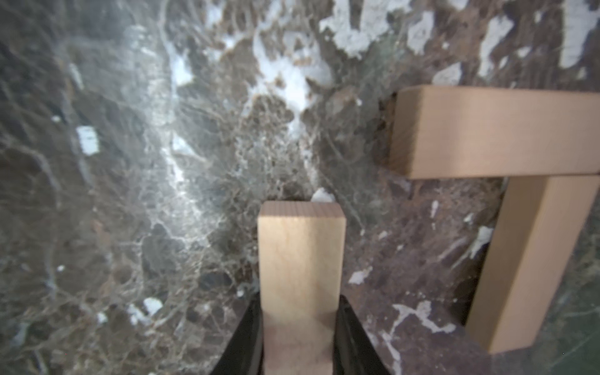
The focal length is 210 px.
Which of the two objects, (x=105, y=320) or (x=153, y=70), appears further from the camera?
(x=105, y=320)

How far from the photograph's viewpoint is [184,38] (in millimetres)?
66

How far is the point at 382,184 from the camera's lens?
0.294ft

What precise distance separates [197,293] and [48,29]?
9.5 centimetres

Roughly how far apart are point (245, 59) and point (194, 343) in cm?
11.5

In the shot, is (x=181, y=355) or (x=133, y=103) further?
(x=181, y=355)

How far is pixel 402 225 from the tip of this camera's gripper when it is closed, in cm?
5.9

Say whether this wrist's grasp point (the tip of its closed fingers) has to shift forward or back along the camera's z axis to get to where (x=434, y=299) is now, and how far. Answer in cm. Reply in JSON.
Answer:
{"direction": "forward", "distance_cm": 1.8}

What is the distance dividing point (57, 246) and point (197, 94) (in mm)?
73

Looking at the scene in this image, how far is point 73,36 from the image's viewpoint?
0.201 feet

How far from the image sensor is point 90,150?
2.75 inches

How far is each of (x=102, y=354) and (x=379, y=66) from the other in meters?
0.160

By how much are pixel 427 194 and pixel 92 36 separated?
131mm

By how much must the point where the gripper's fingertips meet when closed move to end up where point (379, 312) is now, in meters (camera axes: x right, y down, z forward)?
(0.042, 0.010, 0.015)

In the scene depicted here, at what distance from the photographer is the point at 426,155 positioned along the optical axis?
0.072 m

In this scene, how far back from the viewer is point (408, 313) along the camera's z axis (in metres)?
0.113

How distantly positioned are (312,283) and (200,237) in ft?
0.155

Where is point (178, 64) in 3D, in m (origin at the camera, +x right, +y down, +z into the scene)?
(-0.038, -0.037, 0.067)

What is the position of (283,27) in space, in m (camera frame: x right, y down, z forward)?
(-0.005, -0.049, 0.069)

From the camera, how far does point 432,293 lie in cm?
11.2

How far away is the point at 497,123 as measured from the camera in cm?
7.3

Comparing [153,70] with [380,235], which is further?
[380,235]

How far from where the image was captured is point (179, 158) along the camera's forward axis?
0.075m

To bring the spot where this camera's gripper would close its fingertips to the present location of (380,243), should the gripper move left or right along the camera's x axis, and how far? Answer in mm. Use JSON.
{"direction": "right", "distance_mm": 38}

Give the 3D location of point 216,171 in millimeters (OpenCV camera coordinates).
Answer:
(-30, -6, 78)
